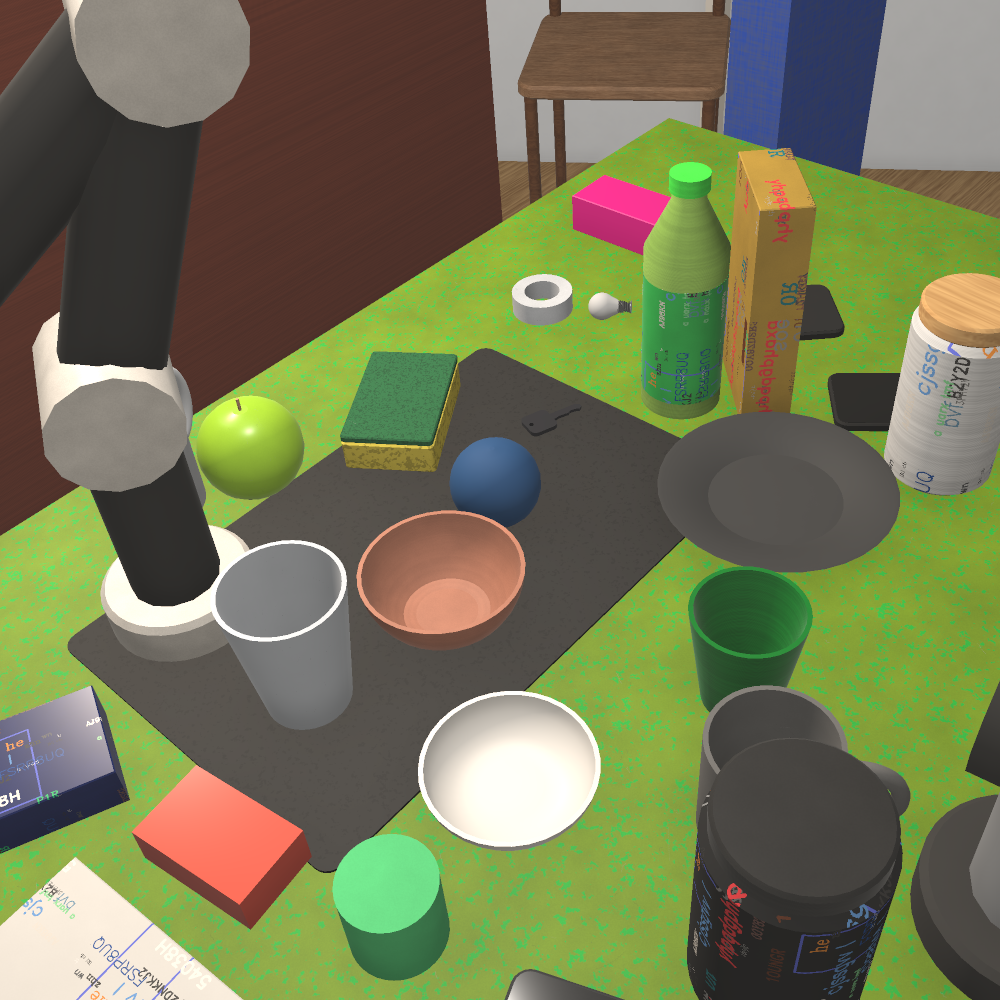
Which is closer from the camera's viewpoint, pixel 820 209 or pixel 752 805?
pixel 752 805

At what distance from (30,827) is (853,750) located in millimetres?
494

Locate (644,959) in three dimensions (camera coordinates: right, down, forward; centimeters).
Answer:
(7.7, 24.4, 61.8)

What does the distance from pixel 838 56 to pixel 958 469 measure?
1223 mm

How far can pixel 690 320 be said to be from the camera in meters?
0.876

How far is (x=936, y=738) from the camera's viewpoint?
70.6cm

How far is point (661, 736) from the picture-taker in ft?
2.364

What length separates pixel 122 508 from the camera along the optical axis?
718mm

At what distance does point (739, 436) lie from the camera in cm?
90.2

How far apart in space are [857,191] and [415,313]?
0.477 metres

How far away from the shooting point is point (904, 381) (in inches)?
32.37

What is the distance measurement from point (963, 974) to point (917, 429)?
1.253 feet

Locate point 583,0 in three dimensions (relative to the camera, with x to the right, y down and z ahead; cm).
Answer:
(20.6, -123.5, 287.7)

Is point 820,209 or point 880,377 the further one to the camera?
point 820,209

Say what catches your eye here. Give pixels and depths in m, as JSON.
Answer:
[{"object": "bottle", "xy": [684, 300], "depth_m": 0.864}, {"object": "jar", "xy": [949, 388], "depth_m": 0.788}]

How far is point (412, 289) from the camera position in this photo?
3.642 ft

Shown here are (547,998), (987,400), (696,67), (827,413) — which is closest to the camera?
(547,998)

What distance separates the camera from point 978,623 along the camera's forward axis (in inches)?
30.24
